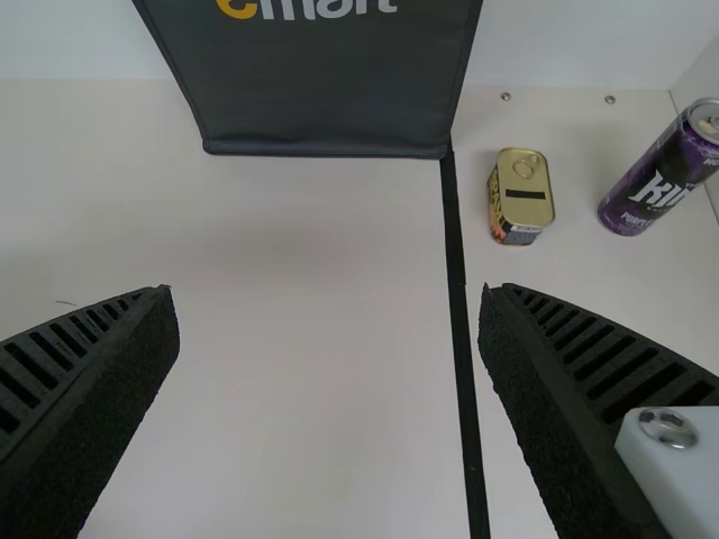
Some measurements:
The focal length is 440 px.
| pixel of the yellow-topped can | (521, 191) |
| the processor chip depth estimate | not found |
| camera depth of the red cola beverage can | not in the image |
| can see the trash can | no |
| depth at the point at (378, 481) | 39.2 cm |
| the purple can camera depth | 41.7 cm |
